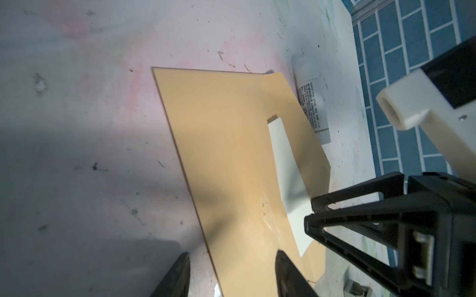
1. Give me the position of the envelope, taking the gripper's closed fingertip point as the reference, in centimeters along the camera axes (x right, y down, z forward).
[-0.3, -5.6, 3.3]
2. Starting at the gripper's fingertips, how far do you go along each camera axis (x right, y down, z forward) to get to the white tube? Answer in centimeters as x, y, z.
[9.3, -11.8, 10.0]
